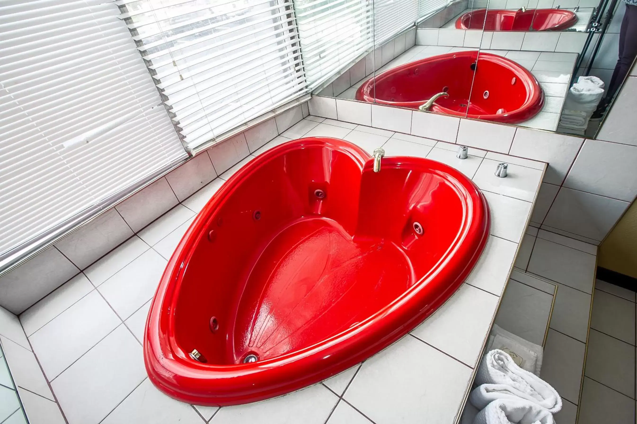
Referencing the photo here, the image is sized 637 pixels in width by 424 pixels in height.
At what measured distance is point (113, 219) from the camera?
1248mm

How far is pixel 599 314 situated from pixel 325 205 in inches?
57.1

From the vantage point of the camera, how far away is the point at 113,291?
111 cm

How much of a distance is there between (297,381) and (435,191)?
0.98m

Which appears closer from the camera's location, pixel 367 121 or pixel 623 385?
pixel 623 385

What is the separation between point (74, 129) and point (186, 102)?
0.45m

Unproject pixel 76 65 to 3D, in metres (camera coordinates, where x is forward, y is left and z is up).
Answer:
(0.99, 0.85, 0.52)

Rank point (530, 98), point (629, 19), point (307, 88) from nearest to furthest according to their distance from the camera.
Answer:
point (629, 19), point (530, 98), point (307, 88)

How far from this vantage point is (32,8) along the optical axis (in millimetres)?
874

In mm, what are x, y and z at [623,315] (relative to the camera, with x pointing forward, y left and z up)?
(1321, -1425, -487)

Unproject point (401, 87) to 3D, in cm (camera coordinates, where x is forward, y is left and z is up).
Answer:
(175, -52, 77)

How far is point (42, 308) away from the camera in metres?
1.09

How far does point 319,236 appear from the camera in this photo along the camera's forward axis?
1672 mm

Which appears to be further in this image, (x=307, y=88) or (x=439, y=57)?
(x=307, y=88)

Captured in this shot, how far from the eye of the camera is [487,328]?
0.81 meters

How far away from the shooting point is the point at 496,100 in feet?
4.80

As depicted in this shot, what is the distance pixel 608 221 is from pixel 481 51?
99 centimetres

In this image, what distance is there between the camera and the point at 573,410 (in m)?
1.04

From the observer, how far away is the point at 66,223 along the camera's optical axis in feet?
3.67

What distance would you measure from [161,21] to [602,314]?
235 centimetres

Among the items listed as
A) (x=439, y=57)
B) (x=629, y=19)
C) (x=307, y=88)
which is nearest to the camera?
(x=629, y=19)

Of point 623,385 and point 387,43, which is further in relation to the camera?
point 387,43

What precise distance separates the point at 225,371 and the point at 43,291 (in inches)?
35.9
